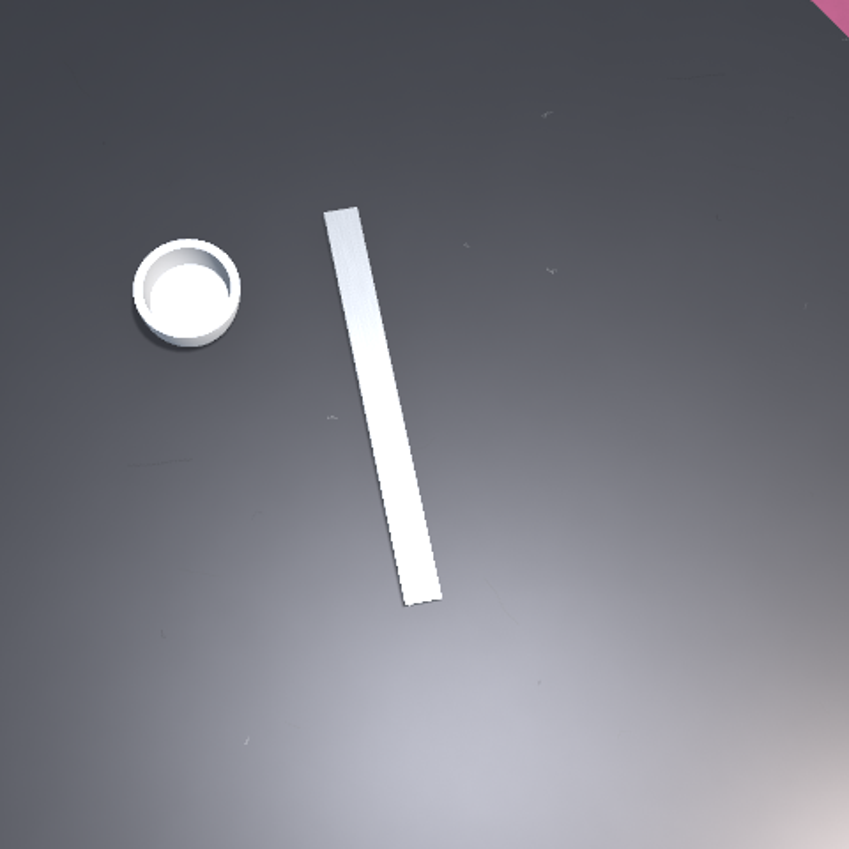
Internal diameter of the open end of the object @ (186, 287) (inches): 1.5
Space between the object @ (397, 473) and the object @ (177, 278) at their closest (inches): 1.7
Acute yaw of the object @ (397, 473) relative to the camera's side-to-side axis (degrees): 78
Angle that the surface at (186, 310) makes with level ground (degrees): 0
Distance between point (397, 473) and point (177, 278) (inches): 5.1
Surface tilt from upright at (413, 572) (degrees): 90
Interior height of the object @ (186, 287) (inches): 0.6
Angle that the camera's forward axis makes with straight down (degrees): 18
